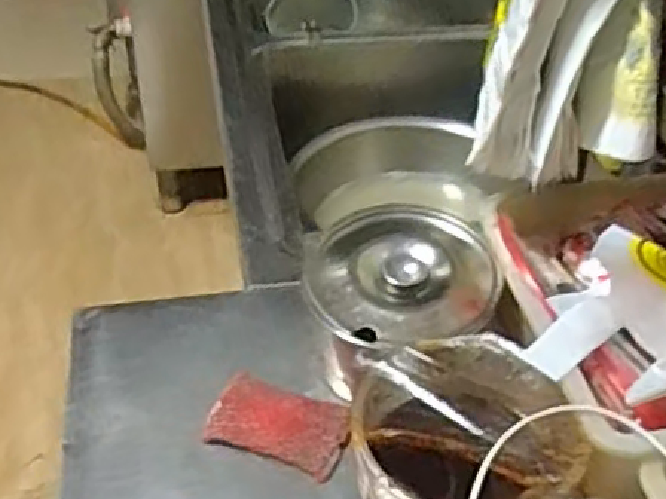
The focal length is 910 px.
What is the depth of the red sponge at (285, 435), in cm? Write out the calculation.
Endpoints: (214, 404), (344, 448)
Real size ≈ 11.9 cm
Apparent size = √((344 - 214)² + (448 - 404)²) = 137 px
Distance from the camera = focal length · real size / apparent size = 910 · 11.9 / 137 = 79.0 cm
